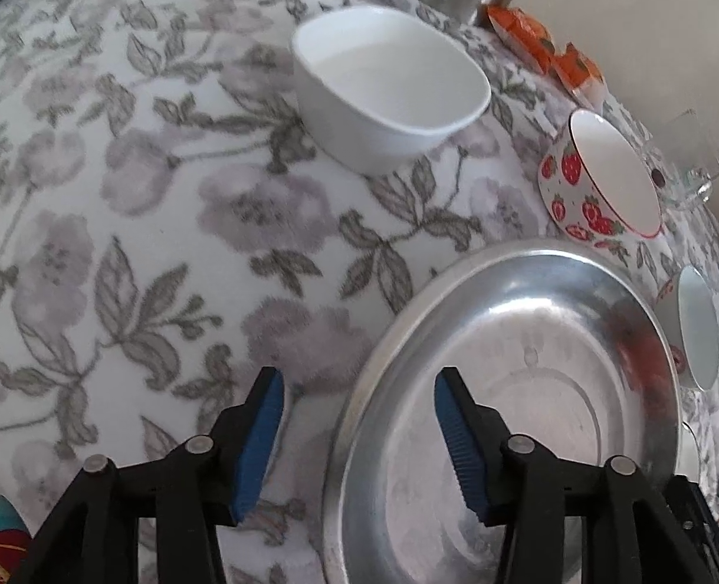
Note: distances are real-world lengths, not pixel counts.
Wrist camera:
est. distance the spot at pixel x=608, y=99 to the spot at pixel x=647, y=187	25.4 cm
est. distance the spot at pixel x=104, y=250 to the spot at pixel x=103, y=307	3.2 cm
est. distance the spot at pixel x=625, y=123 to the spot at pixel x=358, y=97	40.3 cm
